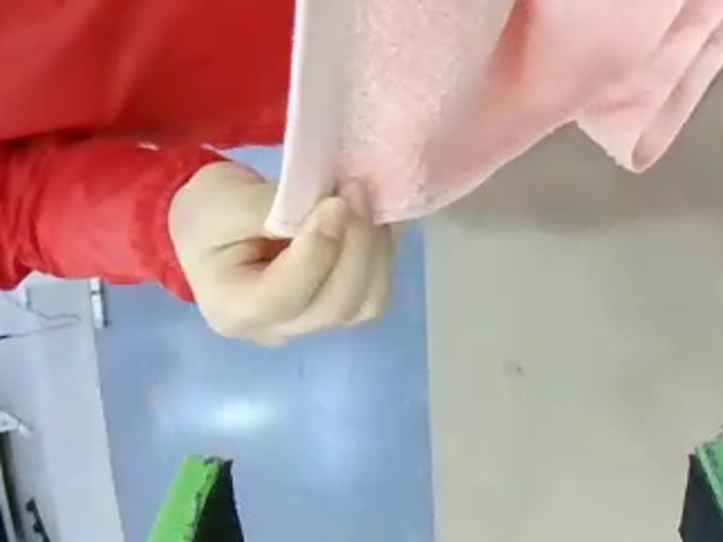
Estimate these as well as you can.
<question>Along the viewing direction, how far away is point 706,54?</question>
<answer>54.3 cm.</answer>
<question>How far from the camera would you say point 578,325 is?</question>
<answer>65.5 cm.</answer>
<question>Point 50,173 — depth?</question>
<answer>56.9 cm.</answer>
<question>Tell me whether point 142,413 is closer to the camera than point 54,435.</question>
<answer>Yes.</answer>
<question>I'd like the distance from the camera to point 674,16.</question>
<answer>53.0 cm.</answer>
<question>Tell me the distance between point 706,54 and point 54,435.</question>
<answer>398.3 cm.</answer>
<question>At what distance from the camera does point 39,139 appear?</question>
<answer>60.0 cm.</answer>
